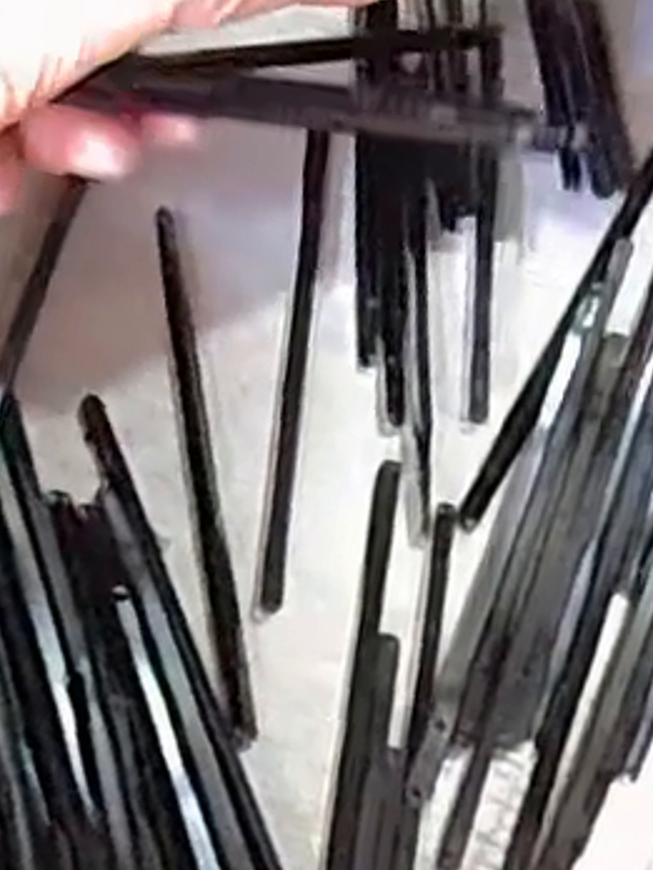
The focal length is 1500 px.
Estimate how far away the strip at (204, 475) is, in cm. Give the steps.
Endpoints: (163, 206), (241, 743)
Real size ≈ 9.7 cm
Size in pixels = √((241 - 163)² + (743 - 206)²) = 543 px
Distance from the camera = focal length × real size / size in pixels = 1500 × 9.7 / 543 = 26.8 cm
